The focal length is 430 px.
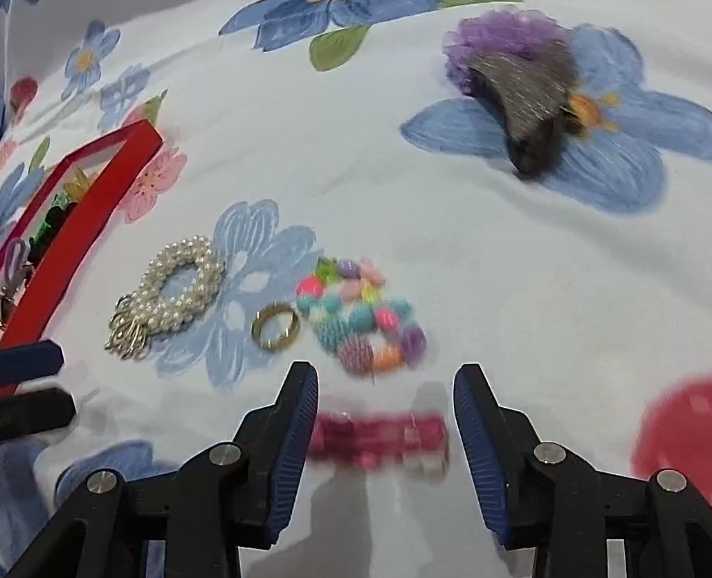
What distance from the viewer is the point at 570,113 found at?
187mm

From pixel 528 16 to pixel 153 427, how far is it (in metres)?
0.316

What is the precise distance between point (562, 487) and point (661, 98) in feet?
0.762

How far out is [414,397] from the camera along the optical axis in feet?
0.491

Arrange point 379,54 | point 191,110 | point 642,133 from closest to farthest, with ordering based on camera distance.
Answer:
point 642,133 → point 379,54 → point 191,110

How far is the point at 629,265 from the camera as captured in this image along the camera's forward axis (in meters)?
0.143

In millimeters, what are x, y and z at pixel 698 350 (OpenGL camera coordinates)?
(122, -25, -116)

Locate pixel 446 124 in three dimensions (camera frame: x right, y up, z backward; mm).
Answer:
(50, 92, -222)

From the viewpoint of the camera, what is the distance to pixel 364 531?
0.408ft

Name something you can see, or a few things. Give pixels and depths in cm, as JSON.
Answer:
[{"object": "red box", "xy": [124, 176], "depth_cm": 32.2}, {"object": "pink hair clip", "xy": [380, 435], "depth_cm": 14.0}]

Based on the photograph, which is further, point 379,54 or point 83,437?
point 379,54

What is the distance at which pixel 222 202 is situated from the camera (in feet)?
0.839

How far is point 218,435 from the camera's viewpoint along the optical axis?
169 millimetres

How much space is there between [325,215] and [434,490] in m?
0.143

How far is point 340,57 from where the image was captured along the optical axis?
0.979 ft

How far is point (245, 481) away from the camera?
7.6 cm

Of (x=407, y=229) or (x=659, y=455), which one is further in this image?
(x=407, y=229)

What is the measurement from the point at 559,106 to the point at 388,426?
156mm
